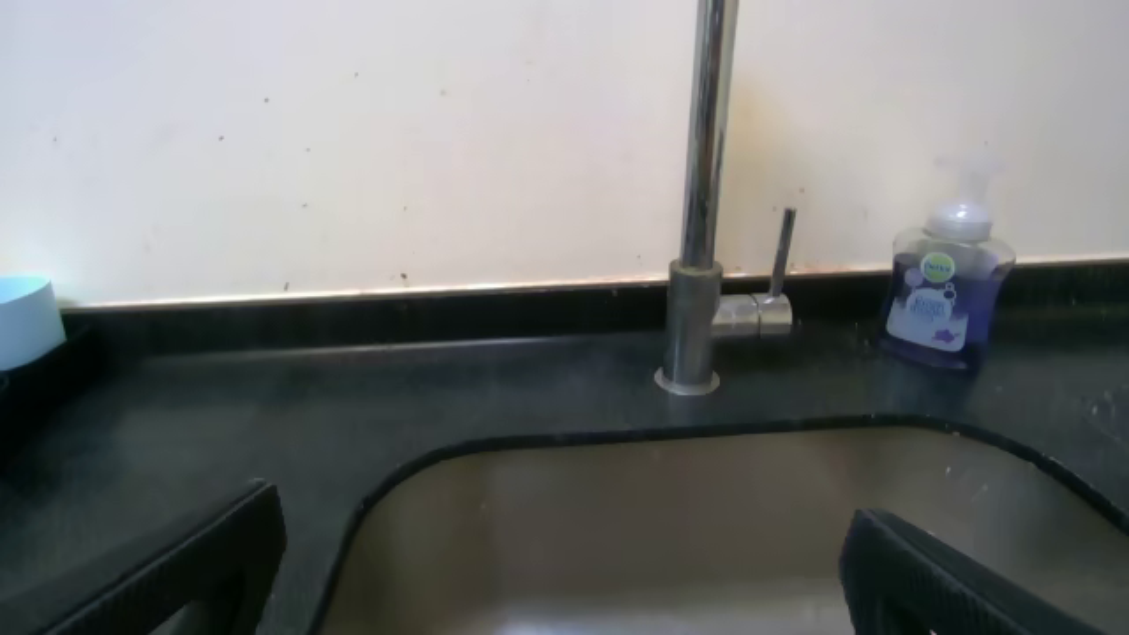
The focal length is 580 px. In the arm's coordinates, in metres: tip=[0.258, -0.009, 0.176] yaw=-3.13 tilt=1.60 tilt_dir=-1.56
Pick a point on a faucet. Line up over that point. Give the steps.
Faucet: pixel (708, 316)
Spot straight below the gripper: below the image
Error right in the image: about 0.098 m
Error up in the image: about 0.332 m
Image right, in the arm's axes = (cos(yaw), sin(yaw)) = (cos(-3.13), sin(-3.13)) = (-1.000, -0.012)
Image up, in the arm's axes = (-sin(yaw), cos(yaw)) = (0.012, -1.000)
Move = error right * image right + error up * image up = 0.098 * (-1.000, -0.012) + 0.332 * (0.012, -1.000) = (-0.094, -0.333) m
Goal = tip + move = (0.258, -0.009) + (-0.094, -0.333) = (0.164, -0.342) m
Distance to move = sqrt((-0.094)^2 + (-0.333)^2) = 0.346 m
Lined up to begin with (within 0.02 m)? 0.346 >= 0.02, so no
